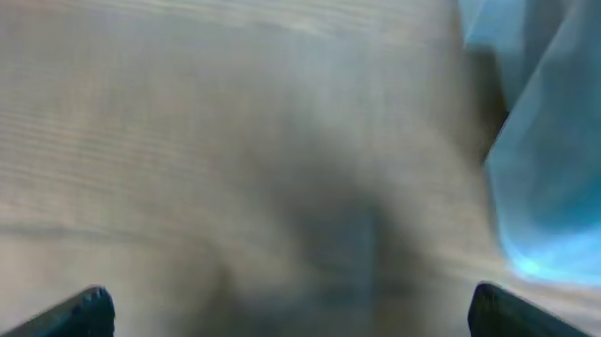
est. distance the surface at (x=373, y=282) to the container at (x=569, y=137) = 10 centimeters
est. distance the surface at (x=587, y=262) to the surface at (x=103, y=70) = 30 centimeters
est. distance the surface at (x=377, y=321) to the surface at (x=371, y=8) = 24 centimeters
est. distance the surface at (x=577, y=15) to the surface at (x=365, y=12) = 19 centimeters
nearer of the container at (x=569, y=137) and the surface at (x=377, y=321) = The container at (x=569, y=137)
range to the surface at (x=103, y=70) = 26 centimeters
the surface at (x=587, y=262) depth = 16 centimeters
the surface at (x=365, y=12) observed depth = 30 centimeters
